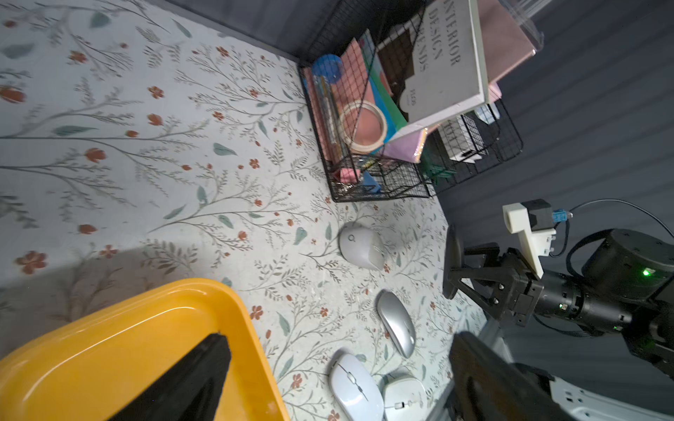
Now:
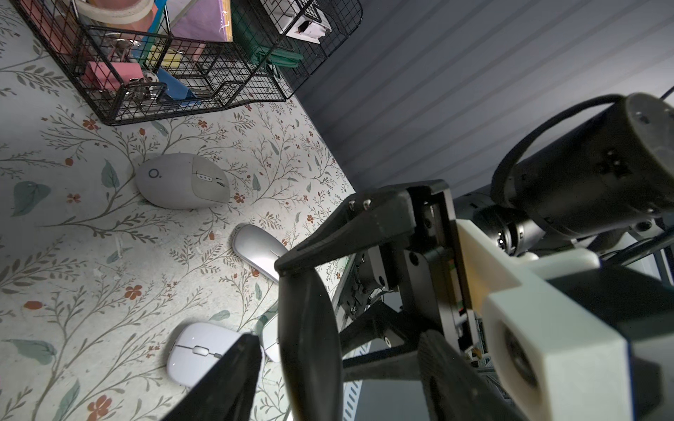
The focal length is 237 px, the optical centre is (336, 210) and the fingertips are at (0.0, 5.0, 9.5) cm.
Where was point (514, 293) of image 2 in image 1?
out of view
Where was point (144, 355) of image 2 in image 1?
[320, 359]
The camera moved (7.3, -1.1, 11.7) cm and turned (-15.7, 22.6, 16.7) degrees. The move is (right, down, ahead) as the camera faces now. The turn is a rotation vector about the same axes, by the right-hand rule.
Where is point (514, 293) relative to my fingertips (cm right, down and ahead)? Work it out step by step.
Same point in image 1: out of view, so can't triangulate
Depth ≈ 7.9 cm
Right of the camera ≈ 6.0 cm
Down from the camera ≈ 2.6 cm
Offset = (right, down, depth) − fingertips = (6.0, 2.6, 7.9) − (0.0, 5.0, 9.5) = (6.0, -2.4, -1.6) cm
Would closing now pinch that exact spot? no
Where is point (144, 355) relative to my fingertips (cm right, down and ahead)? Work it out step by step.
Same point in image 1: (320, 359)
Lens distortion: small
Without the rotation = (320, 359) rotated by (15.7, -22.6, -16.7) degrees = (262, 299)
Parallax in x = 262 − 144 = 118 px
Pixels from centre = 262 − 336 = -74 px
Depth = (focal length × move right − pixels from centre × move ahead) ÷ parallax = (237 × 7.3 − (-74) × 11.7) ÷ 118 = (1730.1 − (-865.8)) ÷ 118 = 2595.9 ÷ 118 = 22.0 cm
Right of the camera ≈ -17.9 cm
Down from the camera ≈ 12.7 cm
Offset = (right, down, depth) − fingertips = (-17.9, 12.7, 22.0) − (0.0, 5.0, 9.5) = (-17.9, 7.7, 12.5) cm
Would closing now pinch that exact spot? no
